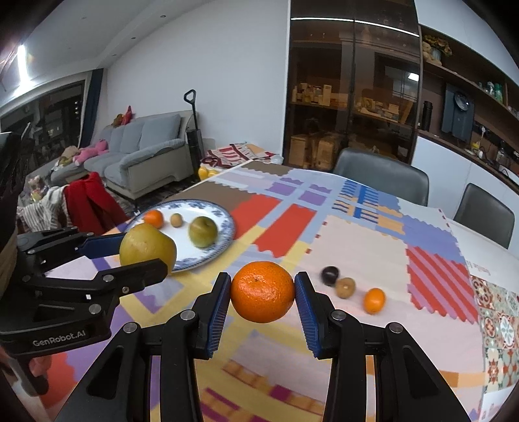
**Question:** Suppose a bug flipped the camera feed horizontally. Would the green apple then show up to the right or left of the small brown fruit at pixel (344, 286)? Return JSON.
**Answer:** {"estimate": "right"}

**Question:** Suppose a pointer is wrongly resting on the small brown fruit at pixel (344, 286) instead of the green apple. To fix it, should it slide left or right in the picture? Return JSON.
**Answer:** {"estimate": "left"}

